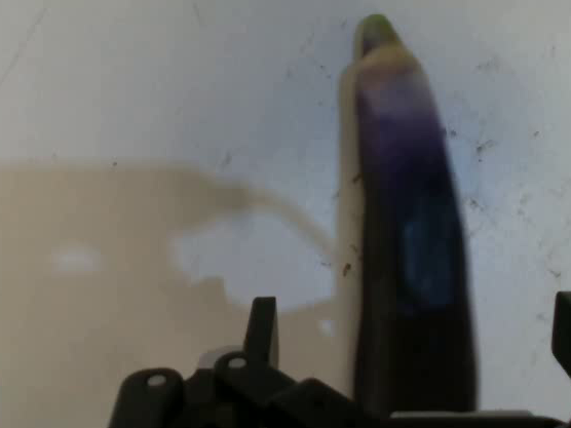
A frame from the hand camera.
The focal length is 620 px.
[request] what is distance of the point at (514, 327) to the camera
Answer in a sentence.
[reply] From the lens, the point at (514, 327) is about 24.6 cm away.
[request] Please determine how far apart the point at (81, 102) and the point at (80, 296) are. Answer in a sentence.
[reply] Going straight from the point at (81, 102) to the point at (80, 296) covers 7.1 cm.
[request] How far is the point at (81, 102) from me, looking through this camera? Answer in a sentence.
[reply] The point at (81, 102) has a depth from the camera of 23.0 cm.
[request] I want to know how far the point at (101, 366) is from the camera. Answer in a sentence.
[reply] The point at (101, 366) appears at a camera distance of 23.4 cm.
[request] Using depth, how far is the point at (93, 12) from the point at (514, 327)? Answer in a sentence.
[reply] Measured point to point, the point at (93, 12) and the point at (514, 327) are 20.0 cm apart.
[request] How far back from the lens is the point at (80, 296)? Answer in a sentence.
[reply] Seen from the camera, the point at (80, 296) lies at a depth of 23.2 cm.
